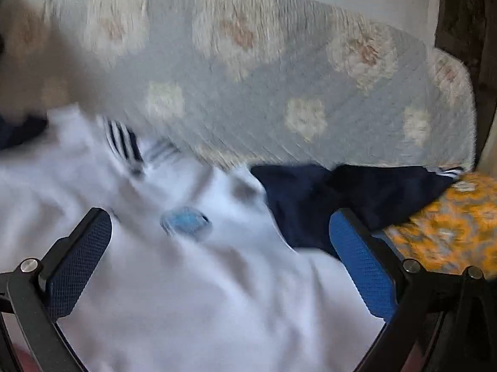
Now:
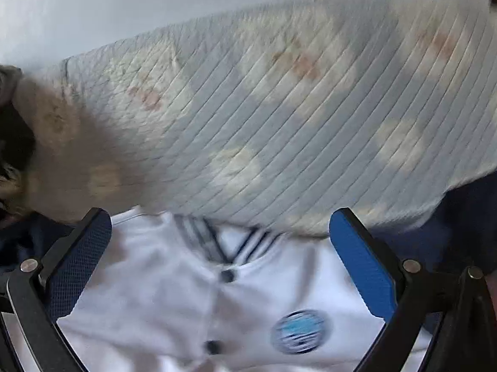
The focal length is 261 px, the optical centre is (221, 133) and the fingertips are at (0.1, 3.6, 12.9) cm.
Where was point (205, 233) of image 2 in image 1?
[126, 136]
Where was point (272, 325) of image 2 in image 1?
[163, 213]
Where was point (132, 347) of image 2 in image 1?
[48, 203]
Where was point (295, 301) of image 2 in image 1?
[185, 201]
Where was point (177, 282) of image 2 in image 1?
[93, 167]
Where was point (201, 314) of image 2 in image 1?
[107, 192]
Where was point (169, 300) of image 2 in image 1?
[84, 177]
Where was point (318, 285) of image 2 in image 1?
[207, 194]
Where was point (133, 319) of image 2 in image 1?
[52, 184]
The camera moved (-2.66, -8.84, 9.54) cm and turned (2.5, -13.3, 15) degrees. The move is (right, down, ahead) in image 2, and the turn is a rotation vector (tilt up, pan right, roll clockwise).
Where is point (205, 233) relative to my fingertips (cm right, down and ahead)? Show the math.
Match in image 1: (126, 136)
Lens distortion: small
Without the rotation = (126, 136) rotated by (-2.5, 13.3, -15) degrees = (195, 162)
Disparity in y = 162 - 233 = -71 px
Pixels from centre = 162 - 133 = 29 px
Depth = (focal length * move down - pixels from centre * move ahead) / disparity = (261 * (-8.84) - 29 * 9.54) / (-71) = (-2307.24 - 276.66) / (-71) = -2583.9 / (-71) = 36.4 cm
Right of the camera: about -2.3 cm
Down from the camera: about 14.9 cm
From the fingertips = (right, down, depth) - fingertips = (-2.3, 14.9, 36.4) - (0.1, 3.6, 12.9) = (-2.4, 11.3, 23.5) cm
Would the fingertips close on that exact spot? no
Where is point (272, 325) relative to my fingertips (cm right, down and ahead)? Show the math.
Match in image 1: (163, 213)
Lens distortion: too large to triangulate
Depth by eye: about 23.2 cm
Right of the camera: about 5.8 cm
Down from the camera: about 21.9 cm
From the fingertips = (right, down, depth) - fingertips = (5.8, 21.9, 23.2) - (0.1, 3.6, 12.9) = (5.7, 18.3, 10.3) cm
Would the fingertips close on that exact spot? no
